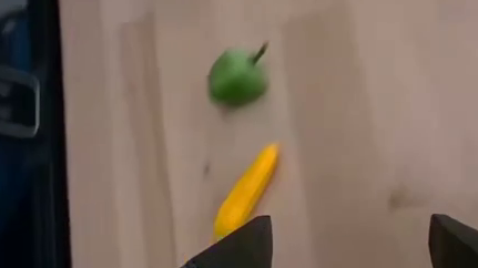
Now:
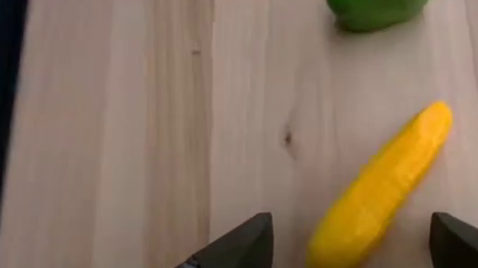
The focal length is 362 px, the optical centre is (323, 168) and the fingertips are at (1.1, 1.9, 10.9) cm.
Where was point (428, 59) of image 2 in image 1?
[269, 118]
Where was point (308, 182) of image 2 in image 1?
[218, 191]
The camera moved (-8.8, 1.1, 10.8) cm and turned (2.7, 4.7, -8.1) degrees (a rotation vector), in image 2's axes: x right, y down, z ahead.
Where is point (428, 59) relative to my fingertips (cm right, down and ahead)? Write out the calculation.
Same point in image 1: (269, 118)
Lens distortion: small
Corrected for the turn = (269, 118) rotated by (-2.7, -4.7, 8.1) degrees = (245, 125)
Disparity in x = 245 - 428 = -183 px
Pixels from centre = 245 - 323 = -78 px
Depth = (focal length · move right - pixels from centre · move ahead) / disparity = (362 · (-8.8) - (-78) · 10.8) / (-183) = (-3185.6 - (-842.4)) / (-183) = -2343.2 / (-183) = 12.8 cm
Right of the camera = (x - centre x) · depth / focal length = (428 - 323) · 12.8 / 362 = 3.7 cm
Down from the camera = (y - centre y) · depth / focal length = (59 - 168) · 12.8 / 362 = -3.9 cm
From the fingertips = (right, down, depth) - fingertips = (3.7, -3.9, 12.8) - (1.1, 1.9, 10.9) = (2.6, -5.8, 1.9) cm
Between the fingers? no
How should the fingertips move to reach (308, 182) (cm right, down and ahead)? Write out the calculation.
Same point in image 1: (218, 191)
Lens distortion: small
Corrected for the turn = (218, 191) rotated by (-2.7, -4.7, 8.1) degrees = (181, 191)
Disparity in x = 181 - 308 = -127 px
Pixels from centre = 181 - 323 = -142 px
Depth = (focal length · move right - pixels from centre · move ahead) / disparity = (362 · (-8.8) - (-142) · 10.8) / (-127) = (-3185.6 - (-1533.6)) / (-127) = -1652 / (-127) = 13.0 cm
Right of the camera = (x - centre x) · depth / focal length = (308 - 323) · 13.0 / 362 = -0.5 cm
Down from the camera = (y - centre y) · depth / focal length = (182 - 168) · 13.0 / 362 = 0.5 cm
From the fingertips = (right, down, depth) - fingertips = (-0.5, 0.5, 13.0) - (1.1, 1.9, 10.9) = (-1.6, -1.4, 2.1) cm
Between the fingers? no
